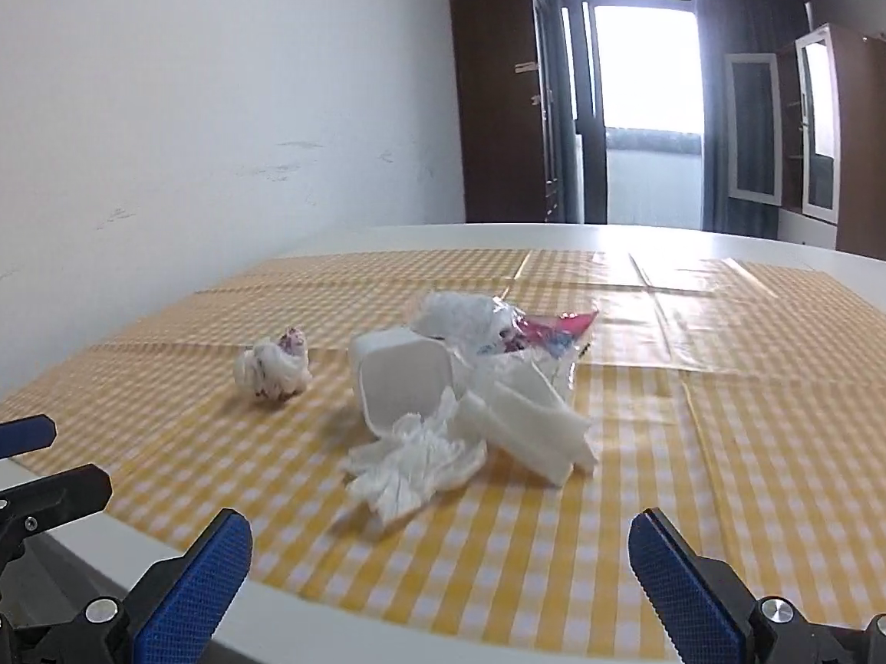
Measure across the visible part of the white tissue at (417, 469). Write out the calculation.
Actual span ≈ 4.2 cm
Opposite edges: (393, 429), (434, 495)
Span in the image = √((434 - 393)² + (495 - 429)²) = 78 px
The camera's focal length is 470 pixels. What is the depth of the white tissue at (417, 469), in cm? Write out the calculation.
Depth = focal length · actual span / span in the image = 470 · 4.2 / 78 = 25.3 cm
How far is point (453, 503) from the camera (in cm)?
24.8
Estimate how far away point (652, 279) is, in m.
0.619
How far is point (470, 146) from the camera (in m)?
2.282
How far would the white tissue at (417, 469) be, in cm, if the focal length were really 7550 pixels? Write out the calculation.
Depth = focal length · actual span / span in the image = 7550 · 4.2 / 78 = 406.5 cm
